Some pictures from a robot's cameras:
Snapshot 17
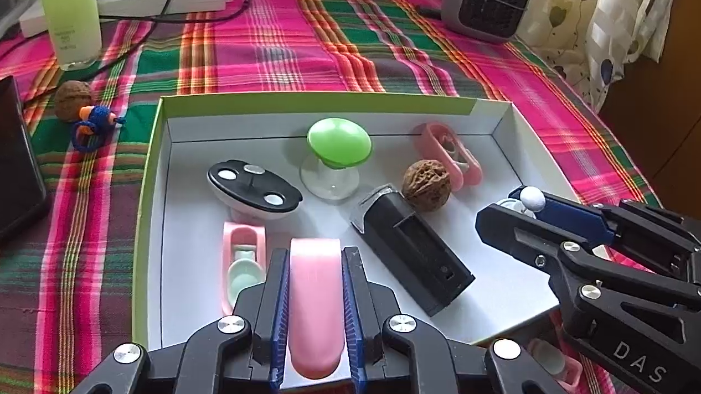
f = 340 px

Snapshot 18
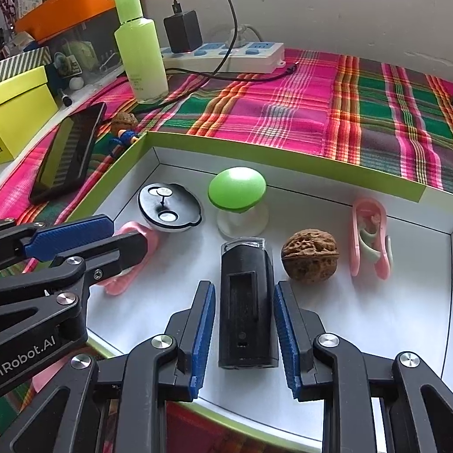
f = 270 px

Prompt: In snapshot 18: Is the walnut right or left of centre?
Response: right

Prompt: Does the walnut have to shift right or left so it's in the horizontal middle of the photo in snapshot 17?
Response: right

